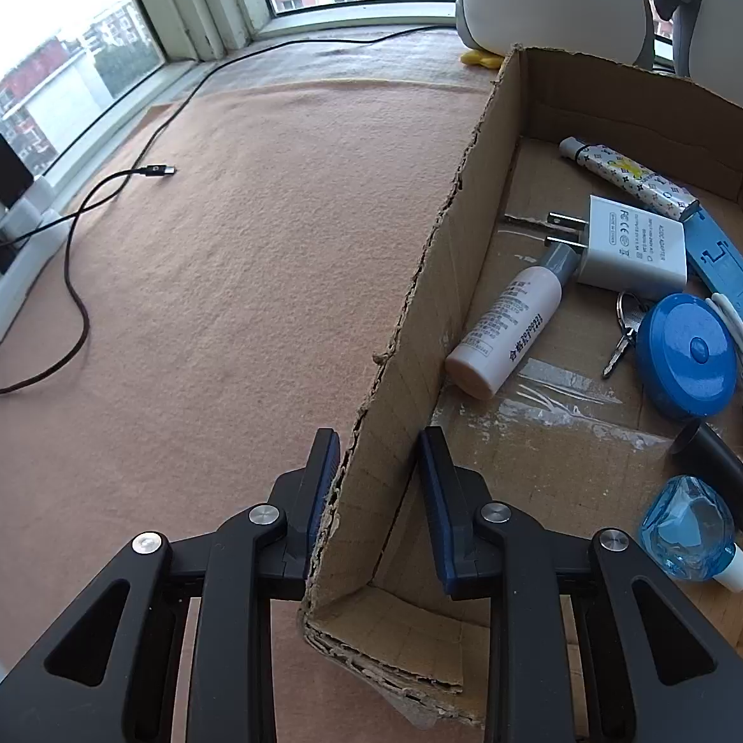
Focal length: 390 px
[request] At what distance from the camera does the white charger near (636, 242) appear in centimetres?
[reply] The depth is 12.9 centimeters.
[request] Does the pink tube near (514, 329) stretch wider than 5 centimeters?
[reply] no
